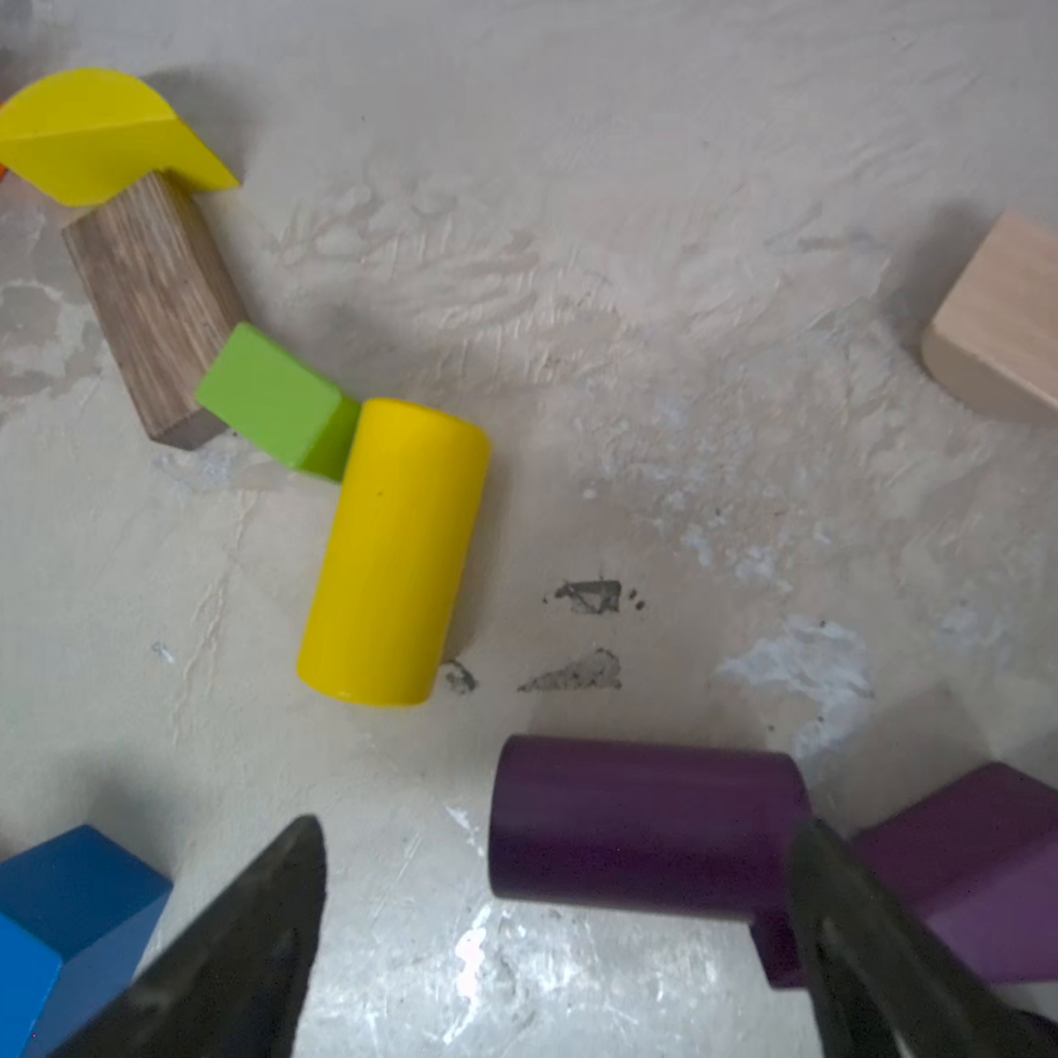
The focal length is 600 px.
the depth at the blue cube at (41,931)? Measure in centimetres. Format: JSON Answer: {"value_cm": 12.4}
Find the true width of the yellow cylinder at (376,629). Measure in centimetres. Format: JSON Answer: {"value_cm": 2.8}
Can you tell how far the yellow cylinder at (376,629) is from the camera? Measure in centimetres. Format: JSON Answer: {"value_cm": 12.3}
